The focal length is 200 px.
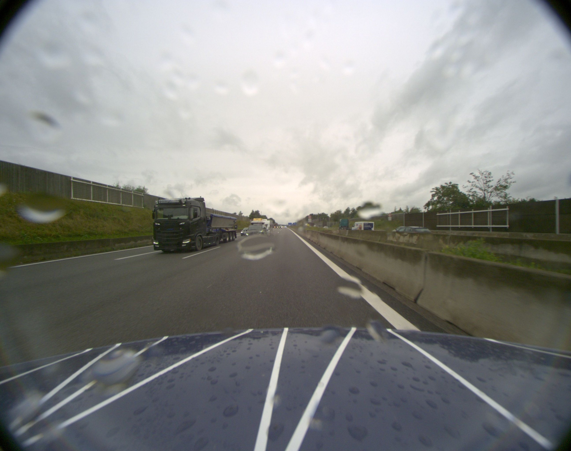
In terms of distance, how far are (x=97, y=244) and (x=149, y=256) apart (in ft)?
18.8

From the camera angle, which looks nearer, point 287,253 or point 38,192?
point 287,253

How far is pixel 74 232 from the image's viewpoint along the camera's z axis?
16172 mm

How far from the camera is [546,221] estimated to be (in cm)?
1953

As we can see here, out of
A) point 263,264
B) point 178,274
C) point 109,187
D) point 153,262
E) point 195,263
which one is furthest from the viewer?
point 109,187

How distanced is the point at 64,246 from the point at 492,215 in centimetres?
4114

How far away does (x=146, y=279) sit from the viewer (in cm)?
688

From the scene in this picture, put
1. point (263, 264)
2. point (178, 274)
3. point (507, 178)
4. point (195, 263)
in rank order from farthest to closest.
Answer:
point (507, 178), point (195, 263), point (263, 264), point (178, 274)

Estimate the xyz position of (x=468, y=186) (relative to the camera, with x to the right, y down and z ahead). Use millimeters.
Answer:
(39251, -8811, 43197)

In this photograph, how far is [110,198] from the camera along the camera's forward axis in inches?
1012

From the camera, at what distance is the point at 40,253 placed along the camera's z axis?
11.4m

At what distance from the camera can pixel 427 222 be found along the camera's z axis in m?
35.9

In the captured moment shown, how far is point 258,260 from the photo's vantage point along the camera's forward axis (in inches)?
392

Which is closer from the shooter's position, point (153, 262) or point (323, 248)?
point (153, 262)

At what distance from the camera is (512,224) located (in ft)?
73.9

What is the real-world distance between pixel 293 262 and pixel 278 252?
3.16 metres

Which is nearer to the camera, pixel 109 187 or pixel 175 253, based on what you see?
pixel 175 253

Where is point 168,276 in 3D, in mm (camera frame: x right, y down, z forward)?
(-4191, 1743, 7129)

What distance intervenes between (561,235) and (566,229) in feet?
5.94

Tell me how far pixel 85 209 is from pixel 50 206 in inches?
104

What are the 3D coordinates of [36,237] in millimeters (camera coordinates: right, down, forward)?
(-17020, 680, 13668)

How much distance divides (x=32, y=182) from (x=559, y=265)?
33.4m

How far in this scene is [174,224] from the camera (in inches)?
499
